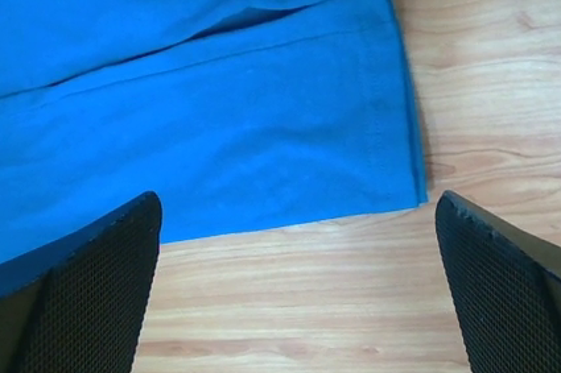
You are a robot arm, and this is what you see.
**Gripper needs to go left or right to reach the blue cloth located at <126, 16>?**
The lateral correction needed for the blue cloth located at <126, 16> is to the left.

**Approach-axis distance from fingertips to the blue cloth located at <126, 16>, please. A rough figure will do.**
Ignoring sideways offset, the blue cloth located at <126, 16> is ahead of the fingertips along the gripper's pointing direction by 129 millimetres.

